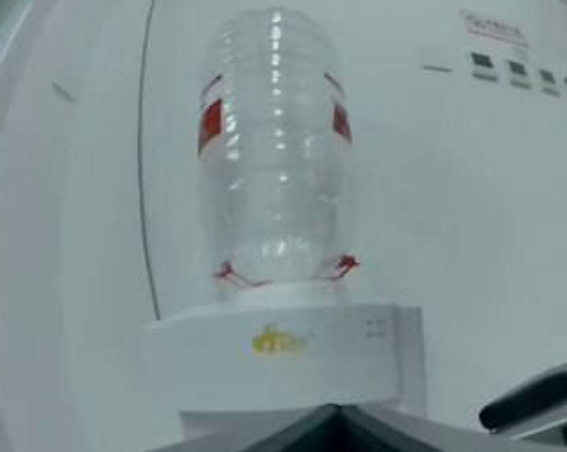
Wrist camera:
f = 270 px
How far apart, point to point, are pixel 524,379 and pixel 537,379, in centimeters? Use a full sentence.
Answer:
Taking depth into account, pixel 524,379 and pixel 537,379 are 50.0 centimeters apart.
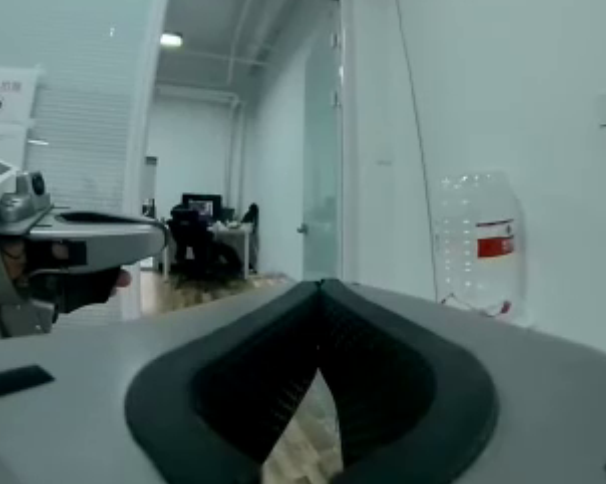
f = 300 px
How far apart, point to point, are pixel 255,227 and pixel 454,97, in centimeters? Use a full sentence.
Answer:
Taking depth into account, pixel 255,227 and pixel 454,97 are 373.3 centimeters apart.
